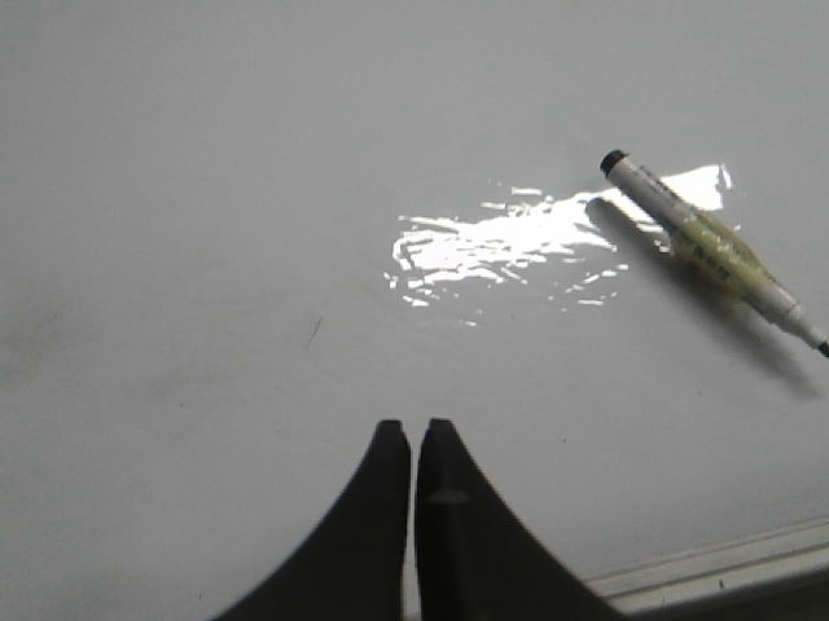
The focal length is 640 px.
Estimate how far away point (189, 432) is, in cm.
27.1
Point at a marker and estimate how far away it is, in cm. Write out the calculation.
Location: (704, 242)
Edge pixels: (703, 275), (734, 232)
Size in the image = √((734 - 703)² + (275 - 232)²) = 53 px
Physical size ≈ 2.2 cm
Depth = focal length × physical size / size in the image = 640 × 2.2 / 53 = 26.6 cm
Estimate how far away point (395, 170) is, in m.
0.33
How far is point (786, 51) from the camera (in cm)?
34.7
